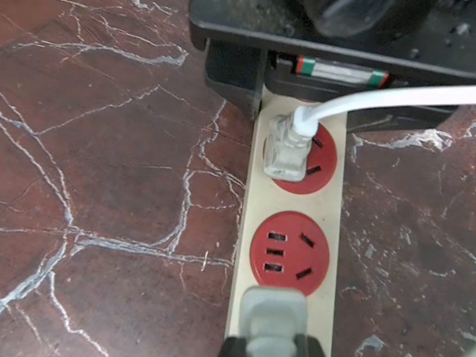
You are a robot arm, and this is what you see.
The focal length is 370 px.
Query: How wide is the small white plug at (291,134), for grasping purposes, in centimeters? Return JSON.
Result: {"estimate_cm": 2.0}
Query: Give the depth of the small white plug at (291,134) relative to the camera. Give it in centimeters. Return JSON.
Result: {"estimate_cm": 15.5}
